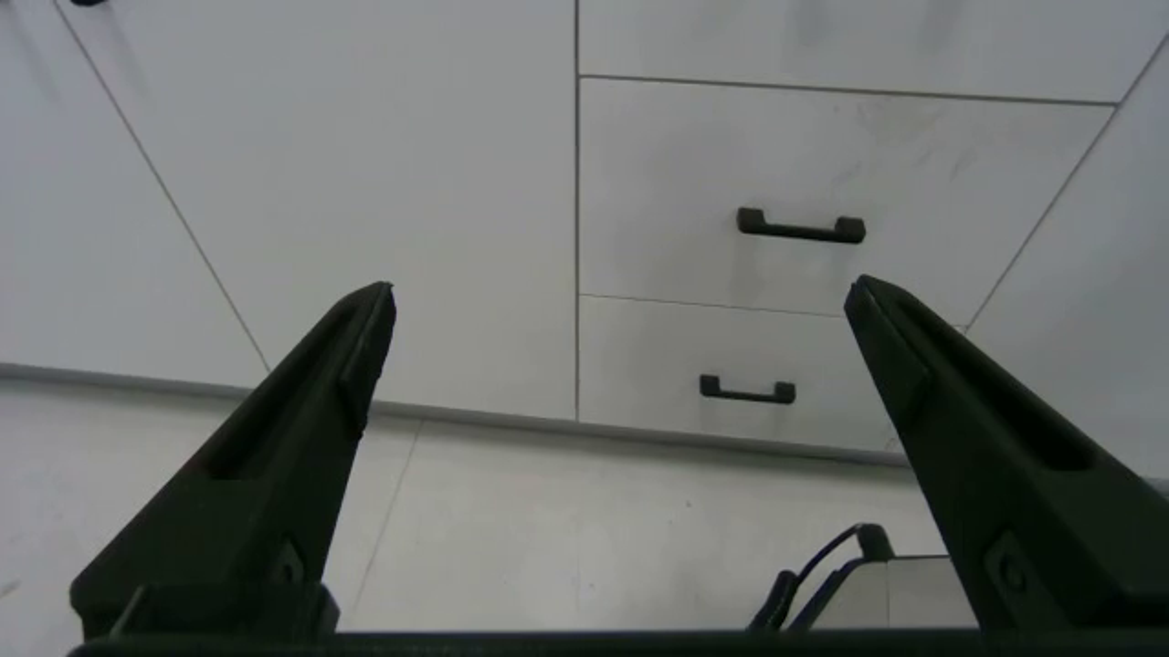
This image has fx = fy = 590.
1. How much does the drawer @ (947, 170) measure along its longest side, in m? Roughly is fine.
0.37m
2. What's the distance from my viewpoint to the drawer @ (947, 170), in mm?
447mm
